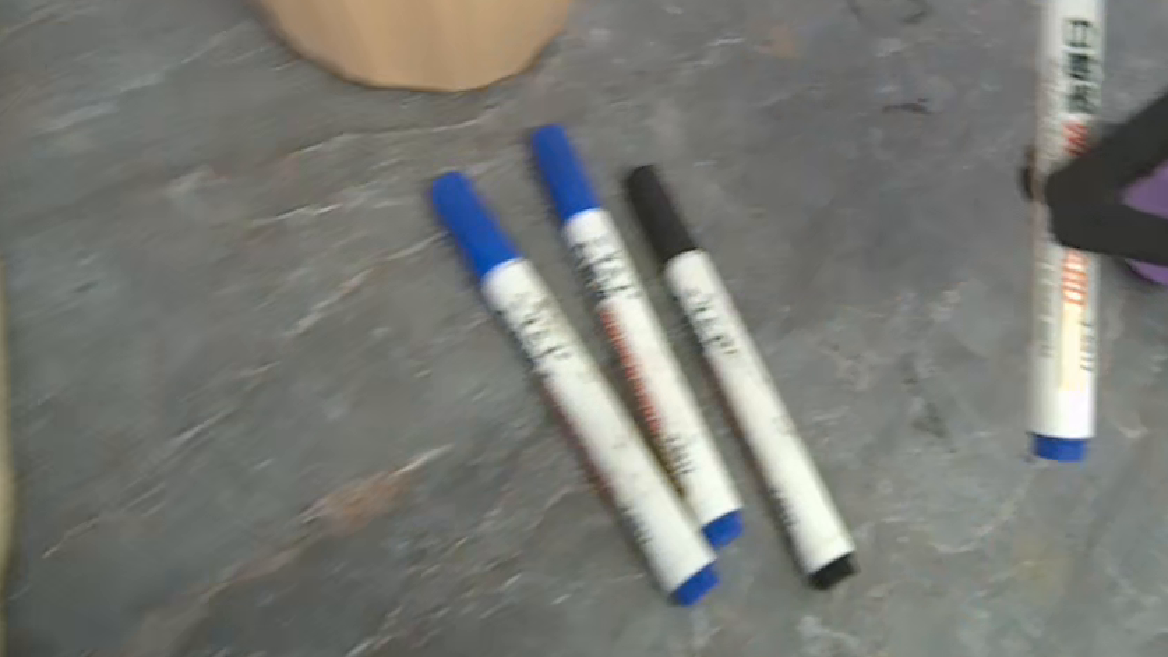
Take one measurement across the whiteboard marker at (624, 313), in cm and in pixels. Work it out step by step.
True size ≈ 13.6 cm
Opposite edges: (540, 129), (729, 543)
Apparent size = √((729 - 540)² + (543 - 129)²) = 455 px
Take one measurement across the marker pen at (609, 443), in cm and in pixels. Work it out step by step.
True size ≈ 13.6 cm
Opposite edges: (444, 174), (701, 594)
Apparent size = √((701 - 444)² + (594 - 174)²) = 492 px
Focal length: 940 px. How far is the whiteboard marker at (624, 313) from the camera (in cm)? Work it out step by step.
Depth = focal length × true size / apparent size = 940 × 13.6 / 455 = 28.1 cm
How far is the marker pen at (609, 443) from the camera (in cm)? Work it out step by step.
Depth = focal length × true size / apparent size = 940 × 13.6 / 492 = 26.0 cm
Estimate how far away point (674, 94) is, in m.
0.358
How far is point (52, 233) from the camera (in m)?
0.246
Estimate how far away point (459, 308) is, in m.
0.276
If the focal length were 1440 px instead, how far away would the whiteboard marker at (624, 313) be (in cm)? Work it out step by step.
Depth = focal length × true size / apparent size = 1440 × 13.6 / 455 = 43.0 cm
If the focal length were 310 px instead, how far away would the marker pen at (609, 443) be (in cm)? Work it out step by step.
Depth = focal length × true size / apparent size = 310 × 13.6 / 492 = 8.6 cm
